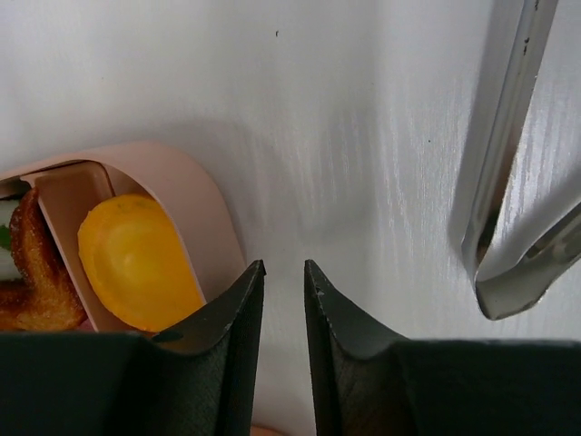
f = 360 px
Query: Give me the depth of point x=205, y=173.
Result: 0.157 metres
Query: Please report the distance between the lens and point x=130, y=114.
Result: 0.160 metres
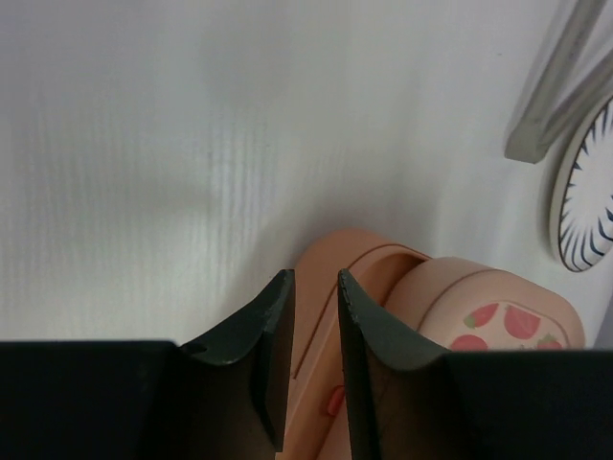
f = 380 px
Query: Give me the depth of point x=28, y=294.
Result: 0.154 metres
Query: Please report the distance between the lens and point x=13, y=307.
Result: 0.152 metres
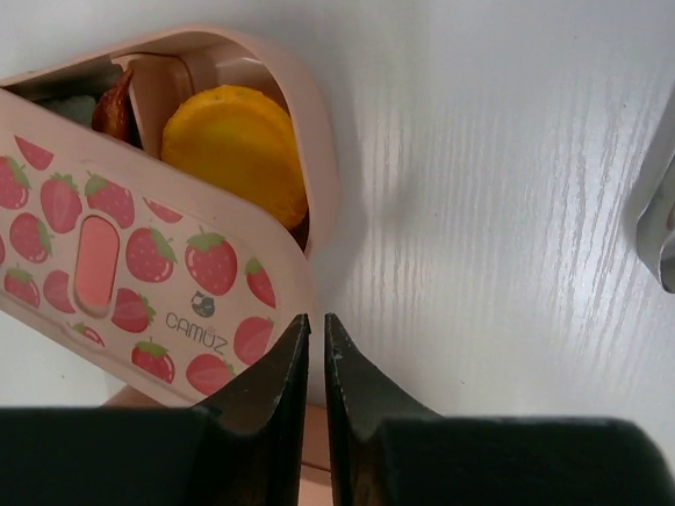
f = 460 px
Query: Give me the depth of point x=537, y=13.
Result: 0.157 metres
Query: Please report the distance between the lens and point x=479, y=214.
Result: 0.186 metres
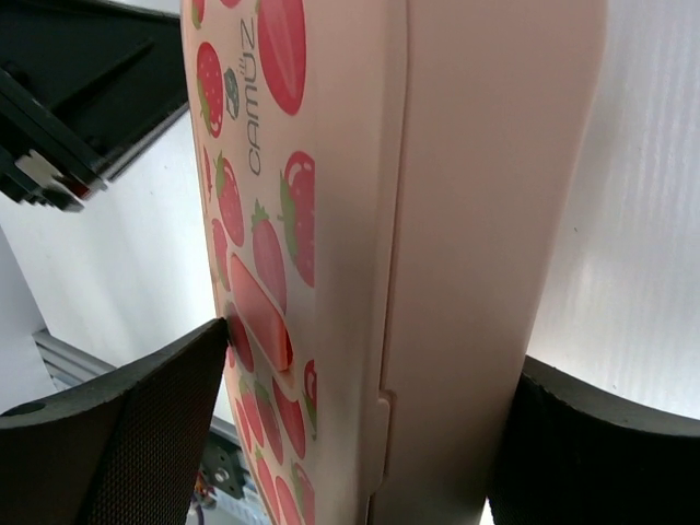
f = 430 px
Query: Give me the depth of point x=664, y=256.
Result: 0.151 metres
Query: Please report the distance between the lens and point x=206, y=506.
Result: 0.486 metres
